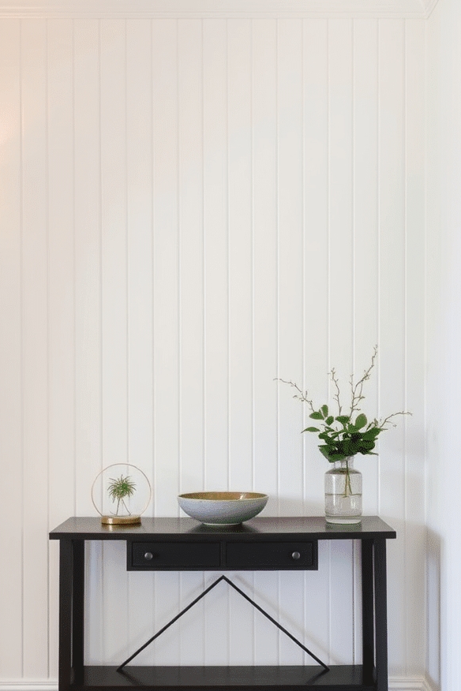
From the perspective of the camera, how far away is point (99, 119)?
3736mm

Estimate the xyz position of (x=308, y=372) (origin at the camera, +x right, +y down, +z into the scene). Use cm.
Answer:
(31, 11, 367)

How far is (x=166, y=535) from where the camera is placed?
10.5 feet

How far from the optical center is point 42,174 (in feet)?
12.2

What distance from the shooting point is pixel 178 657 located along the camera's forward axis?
141 inches

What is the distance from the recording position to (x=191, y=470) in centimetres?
363

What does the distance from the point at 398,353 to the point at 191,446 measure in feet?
3.00

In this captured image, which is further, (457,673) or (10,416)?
(10,416)

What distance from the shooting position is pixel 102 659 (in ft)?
11.7

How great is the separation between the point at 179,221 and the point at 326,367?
2.74ft

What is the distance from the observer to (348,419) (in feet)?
11.3

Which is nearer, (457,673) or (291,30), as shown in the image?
(457,673)

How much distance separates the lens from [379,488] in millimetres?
3642

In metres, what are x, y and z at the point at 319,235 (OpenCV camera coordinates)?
(0.36, -0.44, 3.71)

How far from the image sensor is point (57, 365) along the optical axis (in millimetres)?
3663

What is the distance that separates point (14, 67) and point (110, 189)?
2.06ft

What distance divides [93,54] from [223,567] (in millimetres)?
2107

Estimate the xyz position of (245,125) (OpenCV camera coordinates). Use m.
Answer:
(0.06, -0.88, 3.74)

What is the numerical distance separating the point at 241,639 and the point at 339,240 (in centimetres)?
167

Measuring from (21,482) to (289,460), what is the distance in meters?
1.09

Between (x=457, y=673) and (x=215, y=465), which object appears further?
(x=215, y=465)
